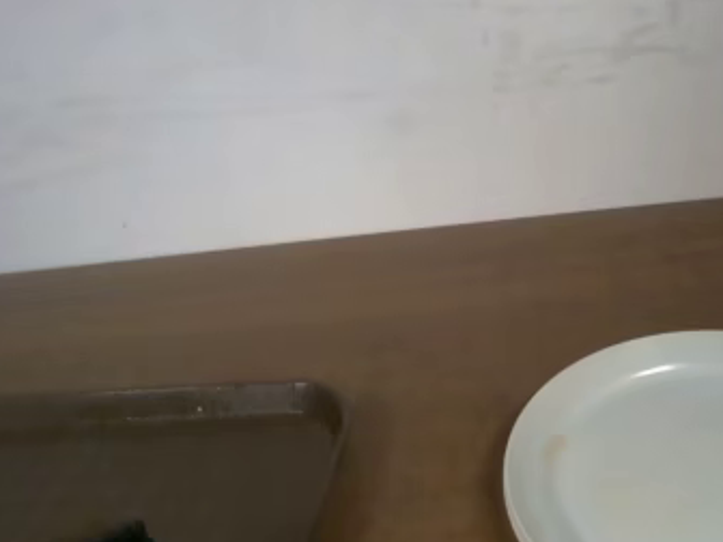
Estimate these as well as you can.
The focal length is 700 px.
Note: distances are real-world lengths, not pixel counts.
The spot at pixel (495, 368) lies at a distance from the spot at pixel (270, 194) of about 30.0 cm.
Along the camera's viewing axis, the spot at pixel (392, 349) is 46.4 cm out.
The direct distance between the spot at pixel (427, 11) and the spot at pixel (392, 349) works out to 26.5 cm.
